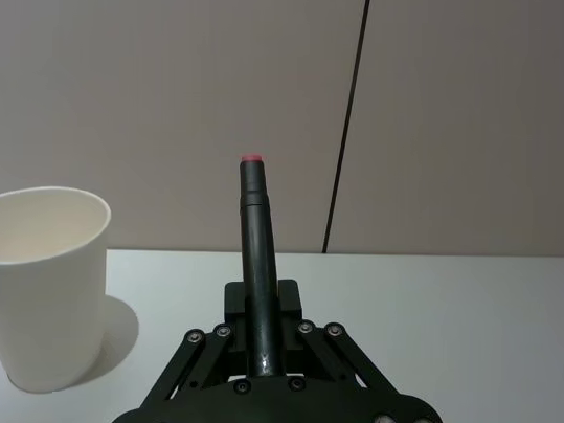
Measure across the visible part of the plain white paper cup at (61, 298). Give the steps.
True size ~ 13.4 cm
Endpoints: (11, 191), (93, 366)
Size in pixels = sqrt((93 - 11)**2 + (366 - 191)**2) = 193 px
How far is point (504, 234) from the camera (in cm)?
44.5
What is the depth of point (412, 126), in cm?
38.5
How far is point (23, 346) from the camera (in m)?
0.248
